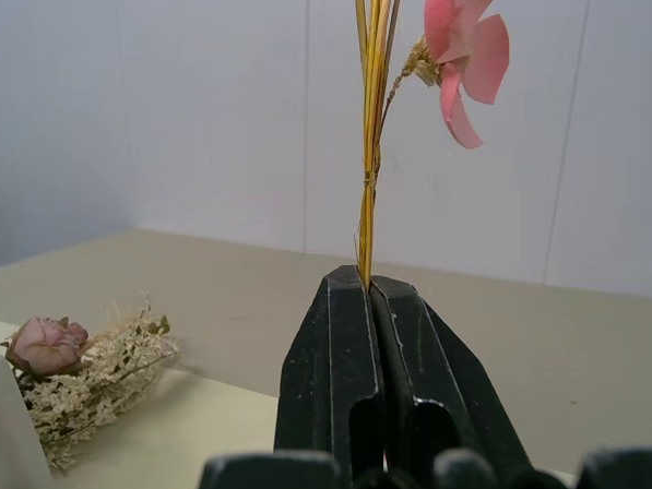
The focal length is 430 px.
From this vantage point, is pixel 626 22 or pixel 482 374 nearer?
pixel 482 374

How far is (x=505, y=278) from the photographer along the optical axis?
0.647m

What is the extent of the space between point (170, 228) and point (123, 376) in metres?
0.597

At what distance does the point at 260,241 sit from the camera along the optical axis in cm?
80.3

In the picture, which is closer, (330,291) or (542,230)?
(330,291)

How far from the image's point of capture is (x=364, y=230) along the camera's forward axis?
0.094m

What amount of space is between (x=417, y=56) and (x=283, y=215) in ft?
2.196

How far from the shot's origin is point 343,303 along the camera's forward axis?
75mm

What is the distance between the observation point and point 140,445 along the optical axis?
1.020 ft

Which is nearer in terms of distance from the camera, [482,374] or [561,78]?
[482,374]

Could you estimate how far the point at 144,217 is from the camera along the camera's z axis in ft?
2.823

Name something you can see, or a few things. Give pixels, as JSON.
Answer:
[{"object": "yellow stems", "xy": [367, 178]}]

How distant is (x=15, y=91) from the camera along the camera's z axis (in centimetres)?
86.1

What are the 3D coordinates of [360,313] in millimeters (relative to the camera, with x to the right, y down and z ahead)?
(6, 12, 73)

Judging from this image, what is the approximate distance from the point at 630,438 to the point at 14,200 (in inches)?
45.13

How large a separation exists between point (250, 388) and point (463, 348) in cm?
34.9

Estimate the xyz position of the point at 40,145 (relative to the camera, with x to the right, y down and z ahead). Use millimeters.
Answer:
(-589, -205, 883)

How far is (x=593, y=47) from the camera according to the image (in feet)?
1.693
